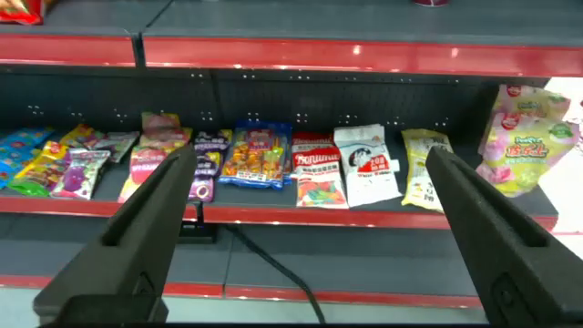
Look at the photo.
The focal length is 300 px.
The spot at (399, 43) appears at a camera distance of 41.4 centimeters.
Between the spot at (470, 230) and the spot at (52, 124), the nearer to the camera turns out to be the spot at (470, 230).
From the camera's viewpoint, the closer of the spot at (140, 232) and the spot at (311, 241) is the spot at (140, 232).
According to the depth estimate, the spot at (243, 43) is 41.4 centimeters from the camera.
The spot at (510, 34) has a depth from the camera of 42.1 centimeters.
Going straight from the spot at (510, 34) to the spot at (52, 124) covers 116.9 centimeters.
